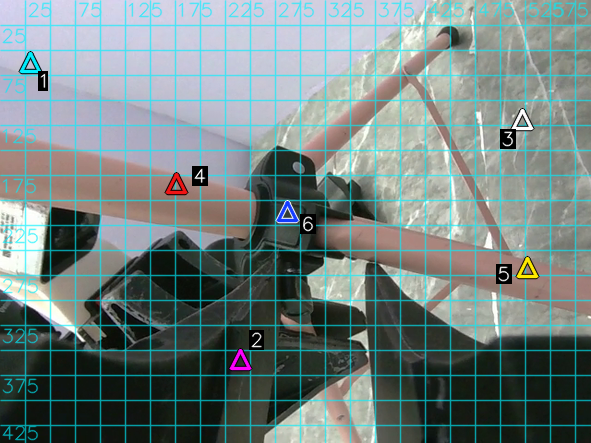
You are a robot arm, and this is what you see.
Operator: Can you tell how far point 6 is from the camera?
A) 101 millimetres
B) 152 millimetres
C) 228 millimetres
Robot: B
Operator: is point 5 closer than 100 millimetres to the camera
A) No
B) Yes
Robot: A
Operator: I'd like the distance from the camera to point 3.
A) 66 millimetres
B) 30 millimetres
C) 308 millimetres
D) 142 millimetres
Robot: C
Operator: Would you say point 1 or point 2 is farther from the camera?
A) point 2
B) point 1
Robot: B
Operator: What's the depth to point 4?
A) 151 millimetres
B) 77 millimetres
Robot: A
